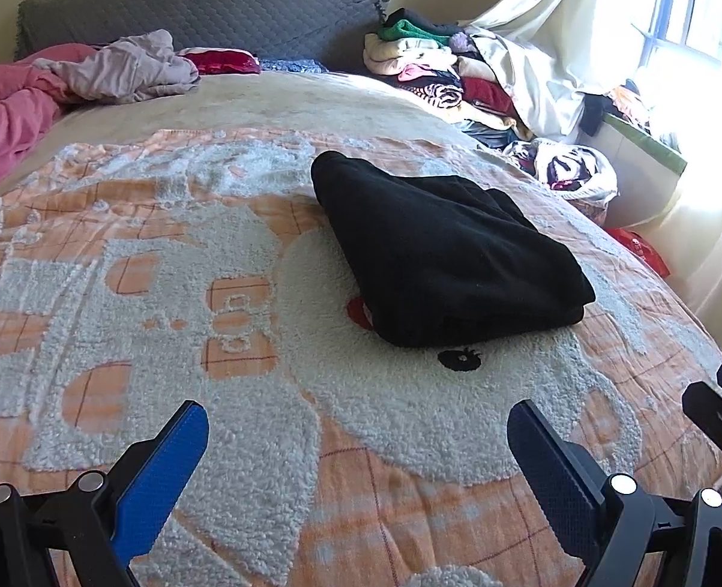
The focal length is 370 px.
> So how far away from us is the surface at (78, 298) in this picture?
0.226 meters
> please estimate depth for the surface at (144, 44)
0.818 meters
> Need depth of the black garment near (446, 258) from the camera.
0.249 meters
